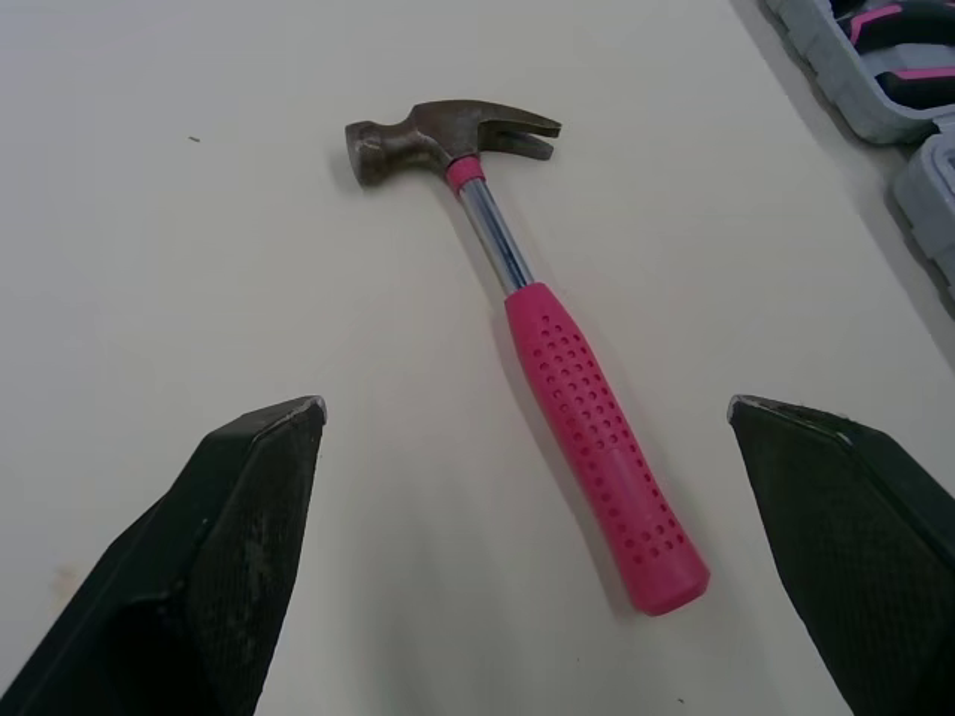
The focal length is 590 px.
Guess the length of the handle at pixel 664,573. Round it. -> Along its longest axis, the handle at pixel 664,573 measures 10 cm.
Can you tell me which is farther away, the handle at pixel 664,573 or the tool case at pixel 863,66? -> Comparing the handle at pixel 664,573 with the tool case at pixel 863,66, the object at greater depth is the tool case.
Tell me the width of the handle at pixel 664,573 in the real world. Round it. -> The physical width of the handle at pixel 664,573 comes out to 2 cm.
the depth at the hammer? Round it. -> The hammer appears at a camera distance of 20 cm.
